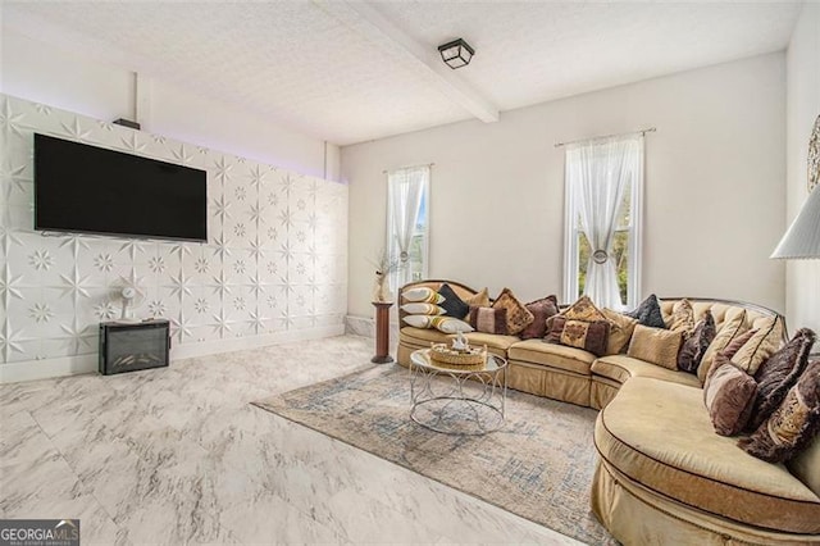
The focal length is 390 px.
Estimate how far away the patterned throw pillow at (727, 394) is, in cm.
170.1
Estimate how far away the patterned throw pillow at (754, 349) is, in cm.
204.1
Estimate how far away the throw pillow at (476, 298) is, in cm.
457.2
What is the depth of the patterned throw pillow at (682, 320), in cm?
322.1
